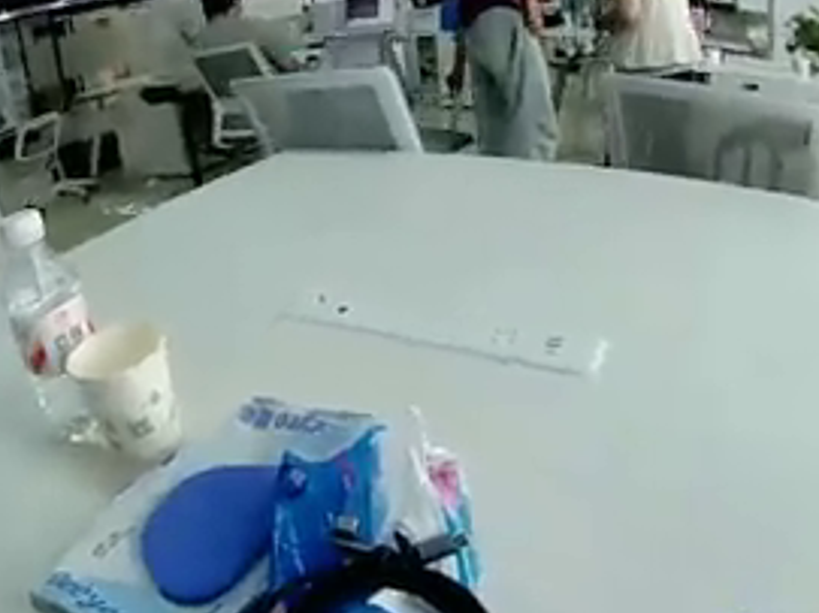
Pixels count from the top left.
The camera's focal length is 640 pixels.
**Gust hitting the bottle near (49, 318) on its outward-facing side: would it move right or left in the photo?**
Right

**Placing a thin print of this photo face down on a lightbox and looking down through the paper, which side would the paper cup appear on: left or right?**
Right

